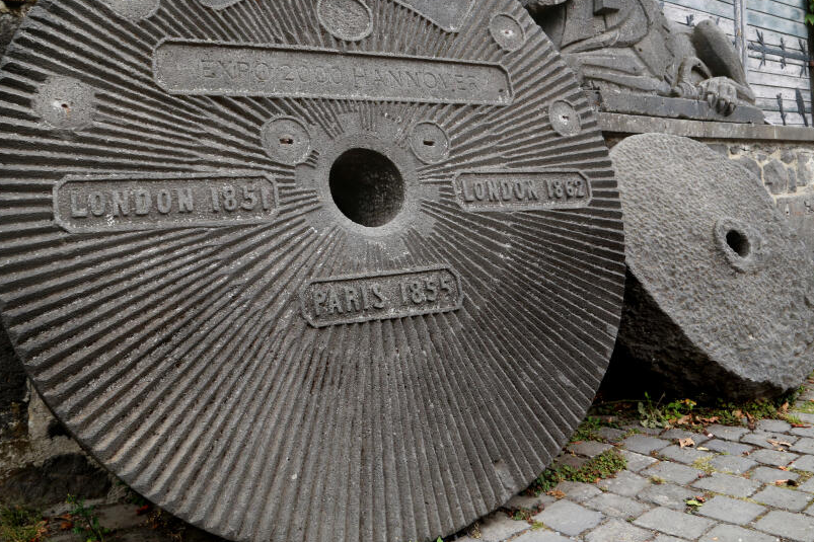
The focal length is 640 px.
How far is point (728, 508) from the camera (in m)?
1.809
